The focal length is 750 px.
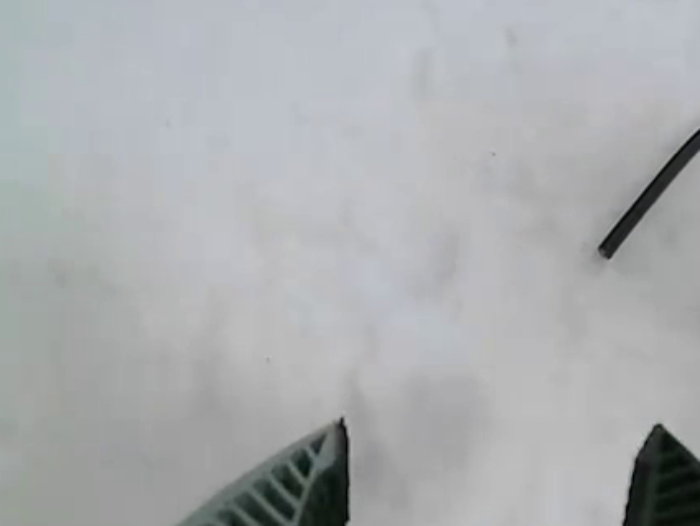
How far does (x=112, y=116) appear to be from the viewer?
0.184 metres

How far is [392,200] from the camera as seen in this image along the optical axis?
16.7cm

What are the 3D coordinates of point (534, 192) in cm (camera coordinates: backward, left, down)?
(-16.1, -4.0, -1.5)

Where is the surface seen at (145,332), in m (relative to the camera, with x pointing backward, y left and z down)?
(-0.171, 0.046, 0.016)

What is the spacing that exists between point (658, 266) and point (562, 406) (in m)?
0.035

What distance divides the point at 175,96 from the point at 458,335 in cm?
8.8

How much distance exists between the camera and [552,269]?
157 mm

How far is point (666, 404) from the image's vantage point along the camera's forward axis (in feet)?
0.483

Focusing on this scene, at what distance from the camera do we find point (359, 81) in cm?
17.4

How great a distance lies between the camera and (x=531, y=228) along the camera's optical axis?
0.159m

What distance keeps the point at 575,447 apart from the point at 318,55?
0.104 m

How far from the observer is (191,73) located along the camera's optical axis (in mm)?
183

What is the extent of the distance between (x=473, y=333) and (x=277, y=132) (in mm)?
65

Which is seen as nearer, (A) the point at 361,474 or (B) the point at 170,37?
(A) the point at 361,474

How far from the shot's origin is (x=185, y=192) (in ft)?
0.579

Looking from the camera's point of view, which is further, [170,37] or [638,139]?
[170,37]

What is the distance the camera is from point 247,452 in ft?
0.528

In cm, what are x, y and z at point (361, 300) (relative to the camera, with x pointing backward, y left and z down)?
(-16.3, -0.3, 0.8)

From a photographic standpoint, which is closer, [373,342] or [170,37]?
[373,342]

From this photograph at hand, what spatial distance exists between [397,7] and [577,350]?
88 millimetres

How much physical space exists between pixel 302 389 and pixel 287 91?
0.069 meters
